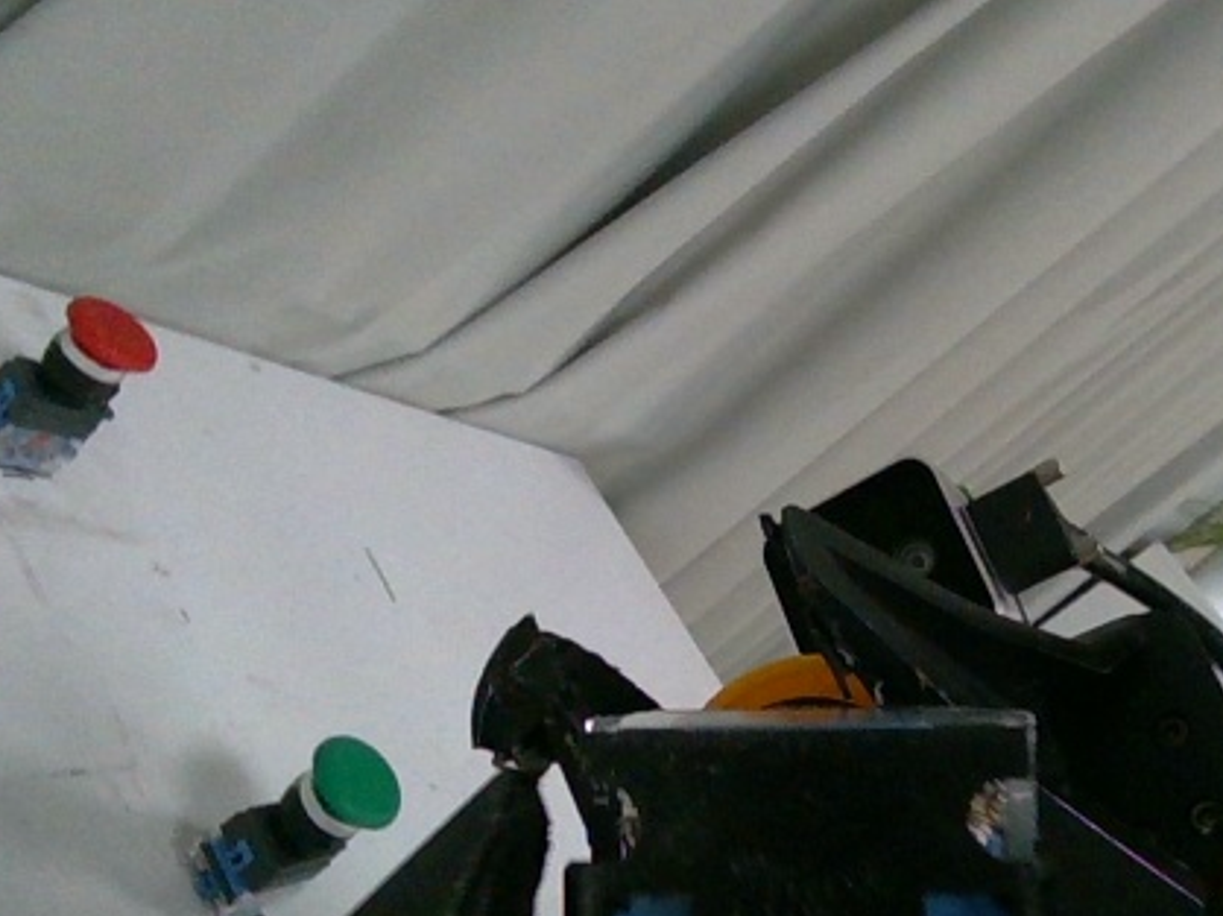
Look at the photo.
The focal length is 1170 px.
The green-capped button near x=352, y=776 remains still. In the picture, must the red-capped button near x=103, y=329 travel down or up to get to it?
down
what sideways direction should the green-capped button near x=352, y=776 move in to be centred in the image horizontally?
right
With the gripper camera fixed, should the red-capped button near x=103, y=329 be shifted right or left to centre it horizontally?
right
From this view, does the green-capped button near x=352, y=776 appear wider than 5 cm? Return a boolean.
false
